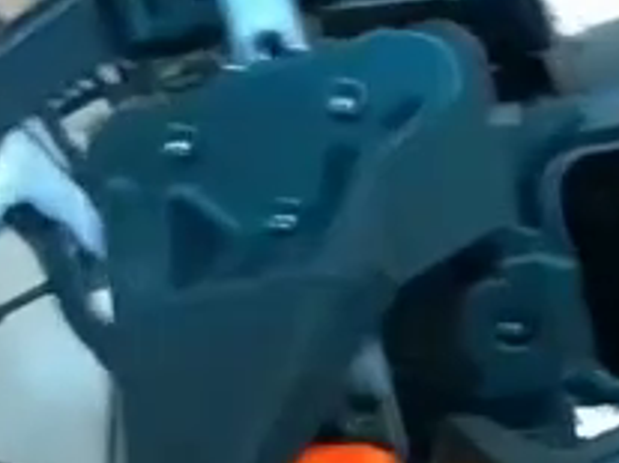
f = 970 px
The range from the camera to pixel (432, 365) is 6.7 inches.
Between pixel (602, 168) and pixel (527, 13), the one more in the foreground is pixel (602, 168).
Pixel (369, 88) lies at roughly 5.5 inches from the camera.
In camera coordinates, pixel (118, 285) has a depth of 5.0 inches.
